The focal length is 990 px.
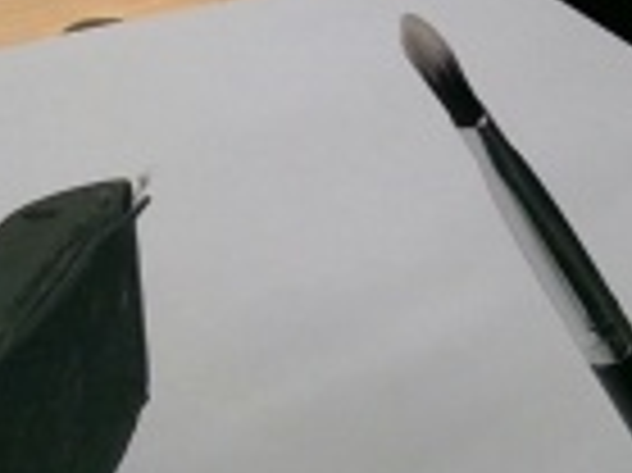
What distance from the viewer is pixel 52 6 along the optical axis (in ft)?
1.674

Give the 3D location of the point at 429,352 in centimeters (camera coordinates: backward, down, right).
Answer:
(-34.4, 4.0, 4.0)

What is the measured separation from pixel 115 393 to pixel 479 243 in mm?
311

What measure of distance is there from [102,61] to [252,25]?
8.5 centimetres

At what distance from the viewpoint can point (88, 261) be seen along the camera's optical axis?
0.088 m

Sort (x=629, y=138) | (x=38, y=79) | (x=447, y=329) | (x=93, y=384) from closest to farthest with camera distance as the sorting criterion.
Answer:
(x=93, y=384), (x=447, y=329), (x=38, y=79), (x=629, y=138)

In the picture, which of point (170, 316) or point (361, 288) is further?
point (361, 288)

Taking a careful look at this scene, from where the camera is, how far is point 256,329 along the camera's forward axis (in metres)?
0.339

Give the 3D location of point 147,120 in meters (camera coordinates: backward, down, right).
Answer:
(-0.416, -0.049, -0.069)

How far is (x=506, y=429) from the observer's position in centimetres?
32.4

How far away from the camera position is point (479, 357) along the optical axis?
13.66 inches

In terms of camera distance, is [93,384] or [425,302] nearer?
[93,384]

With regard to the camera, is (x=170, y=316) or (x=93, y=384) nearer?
(x=93, y=384)

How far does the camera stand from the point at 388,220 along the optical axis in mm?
395

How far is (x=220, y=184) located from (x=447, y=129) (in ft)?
0.390

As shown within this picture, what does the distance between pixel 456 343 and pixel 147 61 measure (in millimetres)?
198

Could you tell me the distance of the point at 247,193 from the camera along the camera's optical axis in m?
0.392

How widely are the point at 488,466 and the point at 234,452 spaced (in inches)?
3.14

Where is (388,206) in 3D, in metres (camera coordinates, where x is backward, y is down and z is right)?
(-0.402, -0.012, 0.030)

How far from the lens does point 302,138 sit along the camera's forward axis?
0.427 meters

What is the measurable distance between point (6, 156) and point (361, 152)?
144 mm

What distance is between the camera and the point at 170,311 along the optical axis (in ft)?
1.111

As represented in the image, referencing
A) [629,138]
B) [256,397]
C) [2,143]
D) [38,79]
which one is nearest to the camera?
[256,397]
